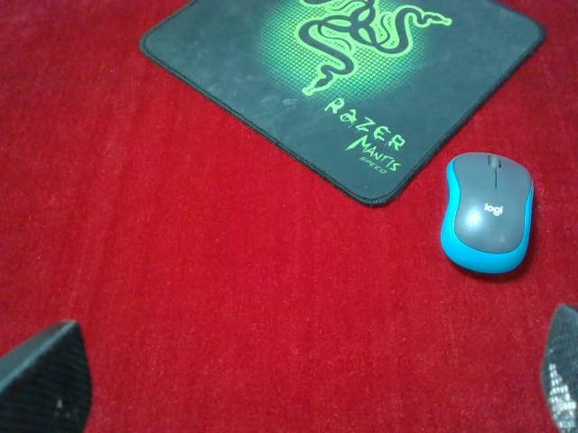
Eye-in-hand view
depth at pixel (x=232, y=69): 18.5 inches
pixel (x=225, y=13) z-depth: 19.9 inches
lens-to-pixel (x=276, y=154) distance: 16.7 inches
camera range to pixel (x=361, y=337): 13.8 inches
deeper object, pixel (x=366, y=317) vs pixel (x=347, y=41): pixel (x=347, y=41)
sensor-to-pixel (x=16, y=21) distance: 20.2 inches
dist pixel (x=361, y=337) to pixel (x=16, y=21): 17.0 inches
